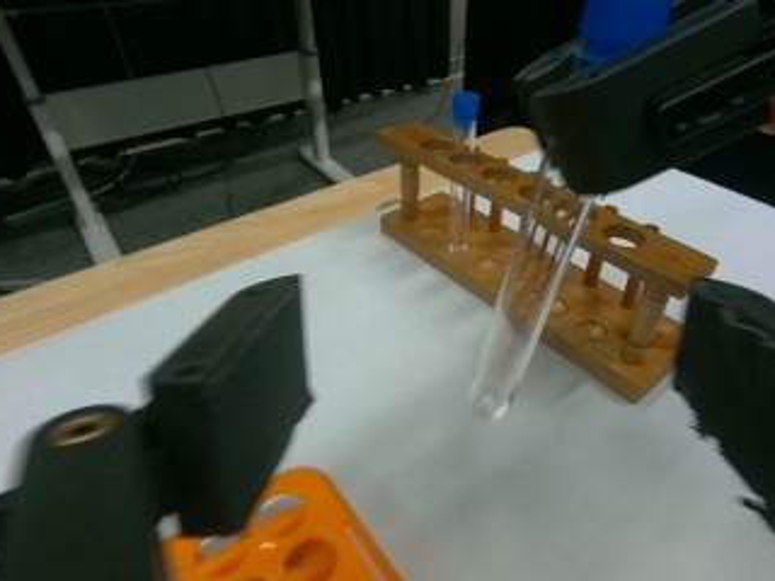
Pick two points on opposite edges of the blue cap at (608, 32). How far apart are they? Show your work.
Actual size ≈ 1.5 cm
Opposite edges: (580, 32), (657, 32)
Size in the image = 657 - 580 = 77 px
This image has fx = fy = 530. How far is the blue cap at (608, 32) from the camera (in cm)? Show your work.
Distance = focal length · actual size / size in the image = 530 · 1.5 / 77 = 10.3 cm
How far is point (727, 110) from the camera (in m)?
0.094
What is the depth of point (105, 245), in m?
1.450
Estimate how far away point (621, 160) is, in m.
0.100
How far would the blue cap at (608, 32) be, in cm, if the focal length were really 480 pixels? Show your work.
Distance = focal length · actual size / size in the image = 480 · 1.5 / 77 = 9.4 cm
